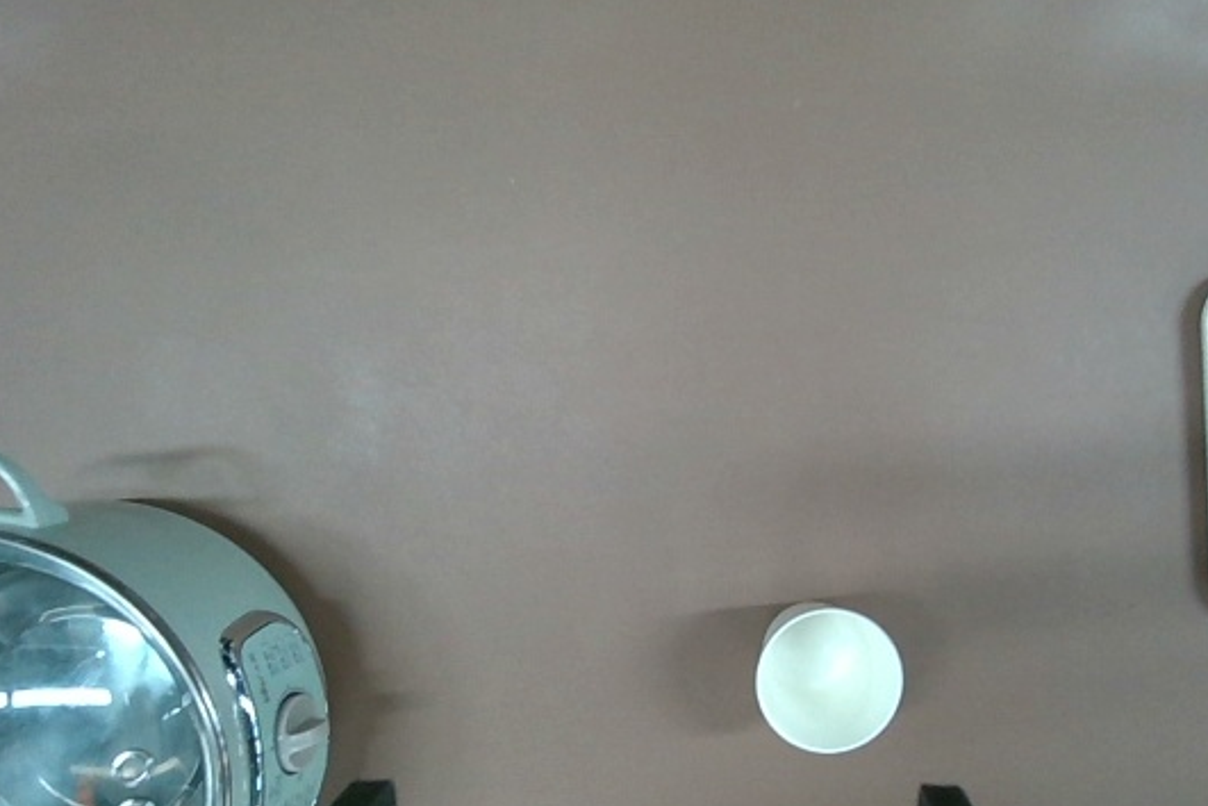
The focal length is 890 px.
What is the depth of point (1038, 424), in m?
0.545
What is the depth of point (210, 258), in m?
0.517
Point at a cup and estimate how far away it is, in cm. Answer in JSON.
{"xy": [829, 670], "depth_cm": 48.8}
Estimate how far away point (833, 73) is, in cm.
52.8
